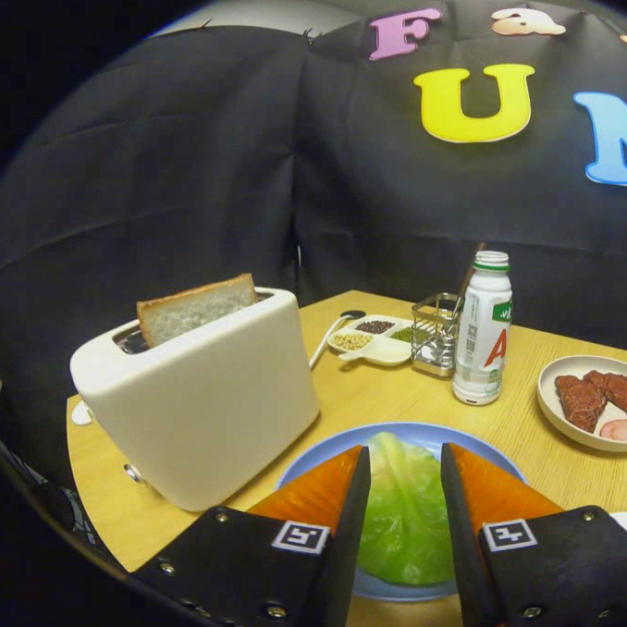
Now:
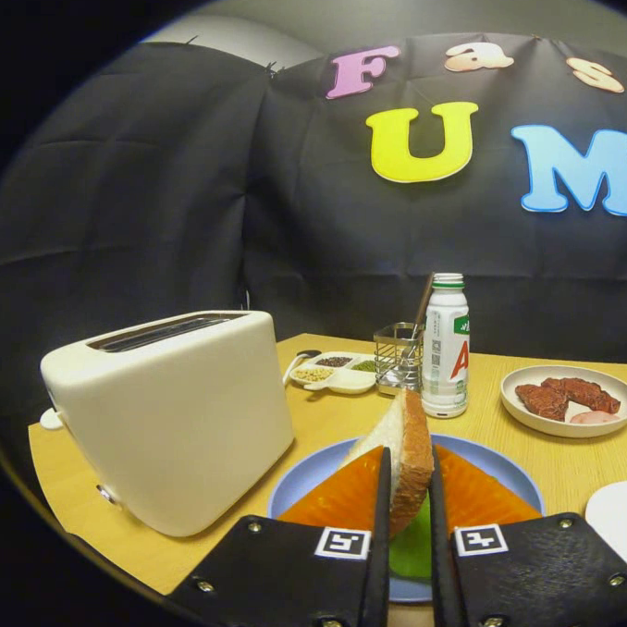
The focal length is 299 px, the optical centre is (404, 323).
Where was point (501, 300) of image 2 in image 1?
[556, 274]
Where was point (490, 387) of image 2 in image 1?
[528, 377]
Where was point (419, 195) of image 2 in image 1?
[474, 156]
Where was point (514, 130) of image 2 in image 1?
[577, 96]
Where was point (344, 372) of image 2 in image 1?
[382, 340]
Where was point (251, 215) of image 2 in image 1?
[300, 173]
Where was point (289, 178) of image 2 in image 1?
[338, 137]
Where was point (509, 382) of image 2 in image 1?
[549, 372]
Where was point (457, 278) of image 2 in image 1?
[501, 260]
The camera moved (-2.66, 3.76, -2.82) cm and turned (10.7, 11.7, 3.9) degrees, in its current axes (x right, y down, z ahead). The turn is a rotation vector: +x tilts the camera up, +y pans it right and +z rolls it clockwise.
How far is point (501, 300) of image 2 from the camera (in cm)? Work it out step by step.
In image 1: (556, 274)
Lens distortion: too large to triangulate
Depth by eye: about 67.4 cm
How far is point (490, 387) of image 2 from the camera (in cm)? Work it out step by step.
In image 1: (528, 377)
Lens distortion: too large to triangulate
Depth by eye: about 46.8 cm
